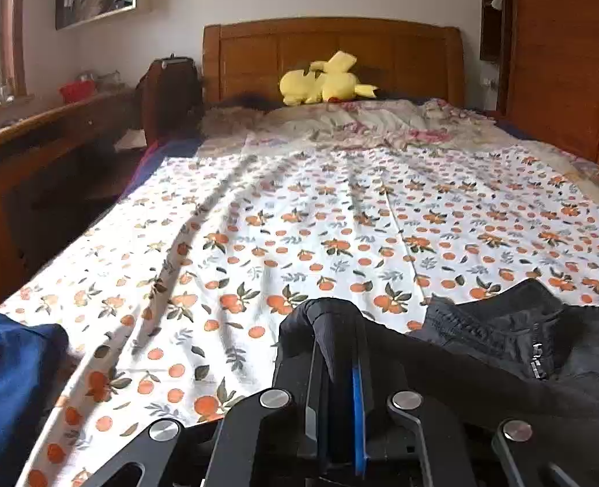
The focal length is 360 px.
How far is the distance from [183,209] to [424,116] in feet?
4.08

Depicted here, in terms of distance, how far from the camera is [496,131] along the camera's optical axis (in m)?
1.32

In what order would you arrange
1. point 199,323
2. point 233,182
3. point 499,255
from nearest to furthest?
point 199,323 < point 499,255 < point 233,182

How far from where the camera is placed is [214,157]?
1.13 meters

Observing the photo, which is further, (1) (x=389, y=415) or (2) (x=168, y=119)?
(2) (x=168, y=119)

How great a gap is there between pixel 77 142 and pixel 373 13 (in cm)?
168.7

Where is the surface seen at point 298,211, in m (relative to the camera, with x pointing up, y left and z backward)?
(0.063, 0.001, -0.700)

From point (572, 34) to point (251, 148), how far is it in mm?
1343

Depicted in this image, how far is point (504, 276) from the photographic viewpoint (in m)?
0.47

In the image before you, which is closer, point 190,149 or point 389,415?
point 389,415

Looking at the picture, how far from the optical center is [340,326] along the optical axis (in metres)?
0.11

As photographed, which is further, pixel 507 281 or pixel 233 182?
pixel 233 182

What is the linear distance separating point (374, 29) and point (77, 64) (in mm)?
1808

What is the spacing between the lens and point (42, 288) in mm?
499

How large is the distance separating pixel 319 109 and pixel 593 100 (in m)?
1.19

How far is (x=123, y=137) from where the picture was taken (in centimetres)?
157.6

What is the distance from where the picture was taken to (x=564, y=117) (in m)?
1.07

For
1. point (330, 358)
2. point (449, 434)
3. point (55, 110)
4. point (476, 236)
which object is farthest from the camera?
point (55, 110)

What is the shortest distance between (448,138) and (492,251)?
2.840 ft

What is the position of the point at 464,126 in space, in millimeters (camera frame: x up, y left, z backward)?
(528, -728, -1406)

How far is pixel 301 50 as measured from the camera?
1.72 m

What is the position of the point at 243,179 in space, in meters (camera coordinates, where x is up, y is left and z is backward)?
(0.156, 0.141, -0.859)

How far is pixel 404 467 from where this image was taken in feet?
0.19
